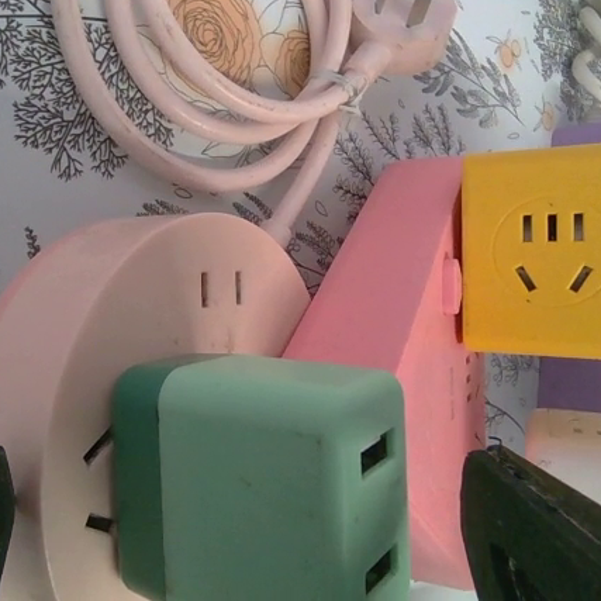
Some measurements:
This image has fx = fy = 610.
If a cloth is pulled across the picture starting from the left edge, which gets covered first: the pink power strip or the green adapter? Answer: The green adapter.
If a scanner moves across this frame left to right, which of the green adapter or the pink power strip gets scanned earlier? Answer: The green adapter.
Sweeping a ruler's edge top-to-bottom across the picture, which object does it meet first, the green adapter or the pink power strip? Answer: The pink power strip.
